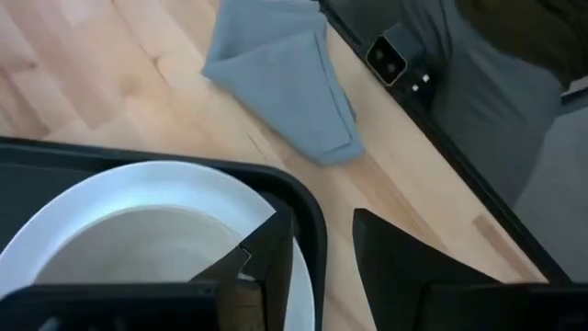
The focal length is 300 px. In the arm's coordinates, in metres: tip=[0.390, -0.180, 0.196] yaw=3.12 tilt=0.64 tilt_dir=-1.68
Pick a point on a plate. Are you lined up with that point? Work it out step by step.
Plate: at (184, 179)
Spot straight below the gripper: (294, 245)
Offset right in the image: about -0.109 m
Offset up in the image: about 0.060 m
Image right, in the arm's axes = (cos(yaw), sin(yaw)) = (cos(3.12), sin(3.12)) = (-1.000, 0.022)
Image up, in the arm's axes = (-sin(yaw), cos(yaw)) = (-0.022, -1.000)
Move = offset right * image right + offset up * image up = -0.109 * (-1.000, 0.022) + 0.060 * (-0.022, -1.000) = (0.108, -0.062) m
New position = tip + move = (0.390, -0.180) + (0.108, -0.062) = (0.498, -0.242) m
Distance to move = sqrt(0.108^2 + (-0.062)^2) = 0.125 m
Lined up (within 0.02 m)? 0.125 >= 0.02, so no
